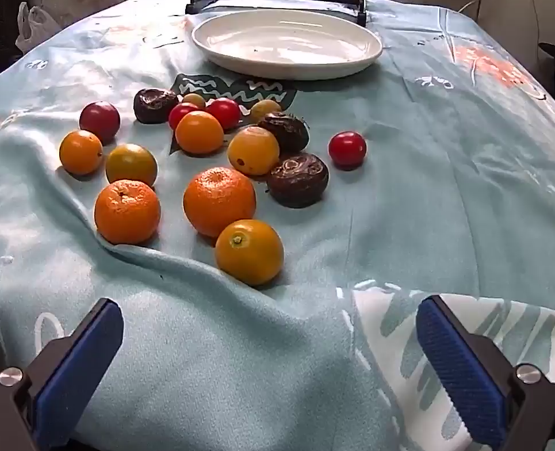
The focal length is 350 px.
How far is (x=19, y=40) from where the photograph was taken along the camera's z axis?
0.957 metres

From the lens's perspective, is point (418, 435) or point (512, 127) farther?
point (512, 127)

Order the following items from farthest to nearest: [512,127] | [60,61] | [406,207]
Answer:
1. [60,61]
2. [512,127]
3. [406,207]

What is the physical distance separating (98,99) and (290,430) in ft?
1.292

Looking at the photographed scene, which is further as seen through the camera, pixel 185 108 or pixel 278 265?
pixel 185 108

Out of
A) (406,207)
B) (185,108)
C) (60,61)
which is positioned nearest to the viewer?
(406,207)

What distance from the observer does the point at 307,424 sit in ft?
0.428

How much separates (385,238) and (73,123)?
327 millimetres

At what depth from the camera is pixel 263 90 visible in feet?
1.200

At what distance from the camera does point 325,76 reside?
362 mm

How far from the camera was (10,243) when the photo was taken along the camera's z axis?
7.72 inches

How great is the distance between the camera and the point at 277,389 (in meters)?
0.141

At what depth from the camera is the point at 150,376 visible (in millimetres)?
147

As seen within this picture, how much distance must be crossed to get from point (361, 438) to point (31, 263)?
21.1cm

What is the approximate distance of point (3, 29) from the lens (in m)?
1.073

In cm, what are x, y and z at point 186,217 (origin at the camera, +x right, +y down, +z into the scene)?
(-6.3, -0.5, 23.7)

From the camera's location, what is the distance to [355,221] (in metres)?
0.232

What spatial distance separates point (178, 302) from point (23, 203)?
0.180m

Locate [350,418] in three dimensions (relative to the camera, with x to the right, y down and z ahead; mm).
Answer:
(30, 80, 129)

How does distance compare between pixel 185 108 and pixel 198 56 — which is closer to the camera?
pixel 185 108

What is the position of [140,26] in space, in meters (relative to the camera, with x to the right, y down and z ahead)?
(-0.248, -0.355, 0.531)

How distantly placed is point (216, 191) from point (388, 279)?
0.375 feet

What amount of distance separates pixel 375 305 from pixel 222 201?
0.105 m
